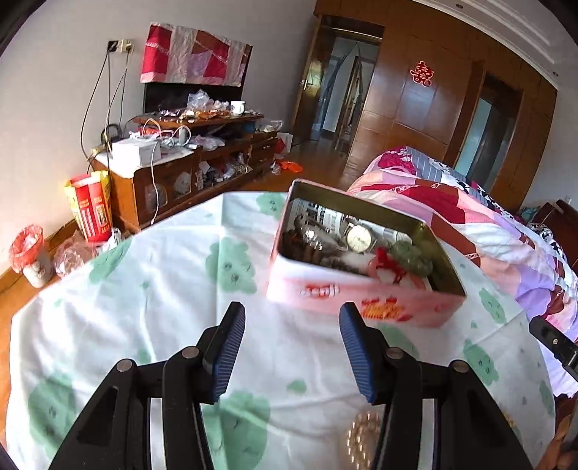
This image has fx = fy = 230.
### does the surface at <154, 222> sit further than 200 cm away from the lens
no

### How far is the surface at <403, 171> away from the surface at <373, 121> (centimeters)?
201.6

### Locate the pink tin with one point.
<365, 304>

